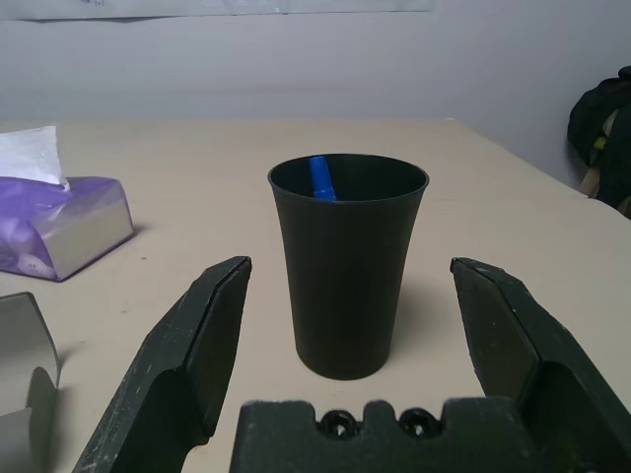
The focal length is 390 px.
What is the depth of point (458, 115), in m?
1.382
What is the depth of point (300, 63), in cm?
131.4
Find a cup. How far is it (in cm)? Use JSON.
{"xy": [347, 266], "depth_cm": 18.6}
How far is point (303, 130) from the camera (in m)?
0.893
